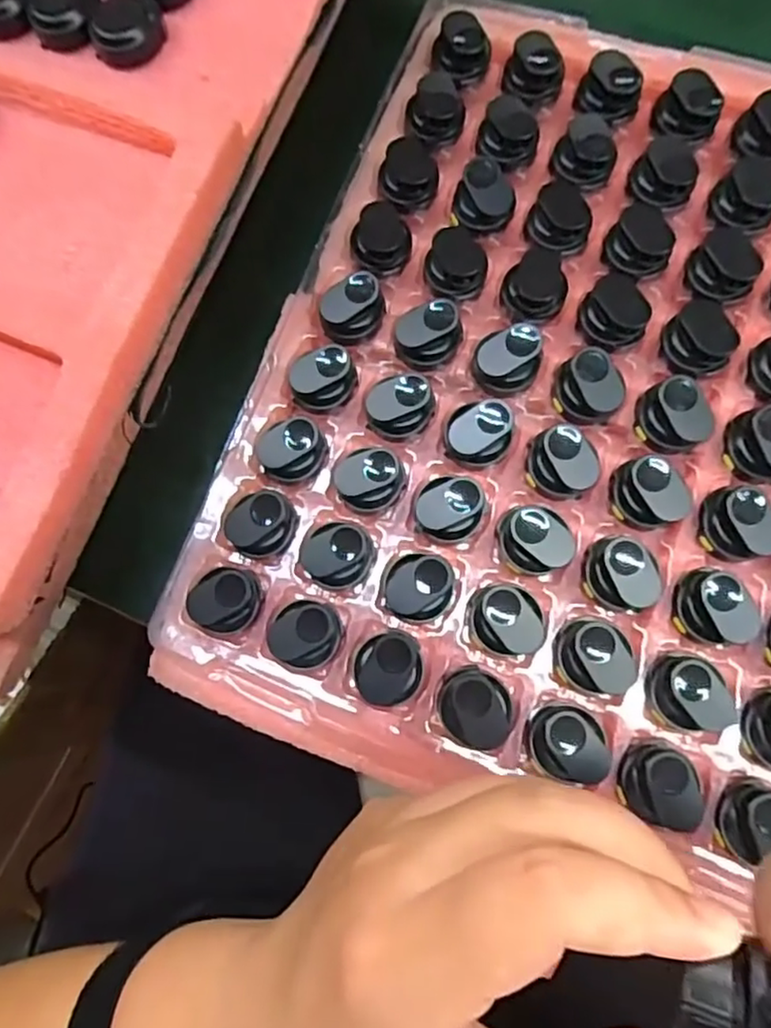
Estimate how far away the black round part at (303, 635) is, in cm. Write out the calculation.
Endpoints: (266, 635), (341, 635)
Actual size: about 3.1 cm
Apparent size = 341 - 266 = 75 px
Focal length: about 620 px
Distance from the camera = focal length * actual size / apparent size = 620 * 3.1 / 75 = 25.6 cm
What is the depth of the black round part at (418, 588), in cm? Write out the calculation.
Endpoints: (382, 587), (454, 587)
Actual size: about 3.0 cm
Apparent size = 454 - 382 = 72 px
Distance from the camera = focal length * actual size / apparent size = 620 * 3.0 / 72 = 25.8 cm
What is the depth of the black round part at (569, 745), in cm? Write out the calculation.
Endpoints: (529, 752), (611, 752)
Actual size: about 3.2 cm
Apparent size = 611 - 529 = 82 px
Distance from the camera = focal length * actual size / apparent size = 620 * 3.2 / 82 = 24.2 cm
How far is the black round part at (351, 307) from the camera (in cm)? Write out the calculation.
Endpoints: (352, 273), (352, 344)
Actual size: about 3.2 cm
Apparent size = 344 - 273 = 71 px
Distance from the camera = focal length * actual size / apparent size = 620 * 3.2 / 71 = 27.9 cm
